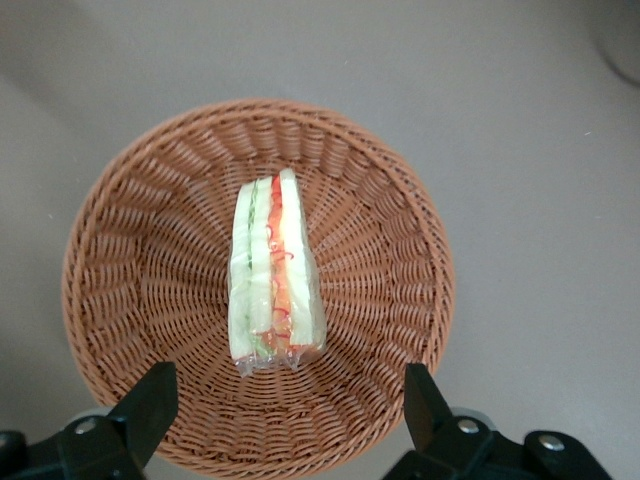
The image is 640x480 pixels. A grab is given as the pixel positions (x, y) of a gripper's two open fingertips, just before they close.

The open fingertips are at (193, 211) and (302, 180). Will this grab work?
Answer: No

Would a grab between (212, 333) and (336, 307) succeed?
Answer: Yes

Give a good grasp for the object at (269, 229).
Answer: [[203, 307], [333, 267]]

